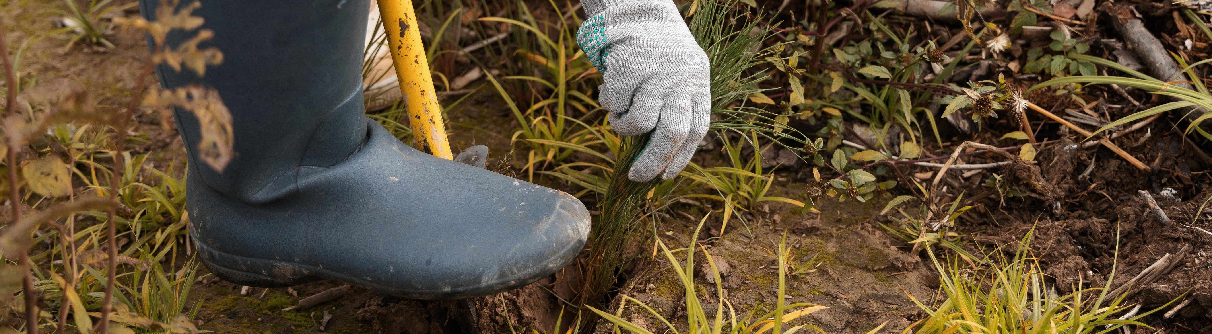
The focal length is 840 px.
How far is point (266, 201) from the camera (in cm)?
58.0
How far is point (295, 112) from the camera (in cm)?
54.5
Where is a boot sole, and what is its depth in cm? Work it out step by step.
Pixel: (310, 275)
Opposite edges: (205, 264), (576, 253)
Apparent size = √((576 − 205)² + (264 − 253)²) = 371 px
True size ≈ 26.9 cm
Distance = focal length × true size / apparent size = 840 × 26.9 / 371 = 60.9 cm
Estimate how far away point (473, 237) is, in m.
0.576
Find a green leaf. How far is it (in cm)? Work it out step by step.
Pixel: (1147, 113)
Opposite edges: (1094, 130), (1193, 102)
Apparent size = √((1193 − 1094)² + (130 − 102)²) = 103 px
True size ≈ 8.8 cm
Distance = focal length × true size / apparent size = 840 × 8.8 / 103 = 71.8 cm
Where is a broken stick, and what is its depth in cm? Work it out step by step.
Pixel: (1090, 134)
Opposite edges: (1027, 102), (1152, 169)
Apparent size = √((1152 − 1027)² + (169 − 102)²) = 142 px
True size ≈ 12.8 cm
Distance = focal length × true size / apparent size = 840 × 12.8 / 142 = 75.7 cm
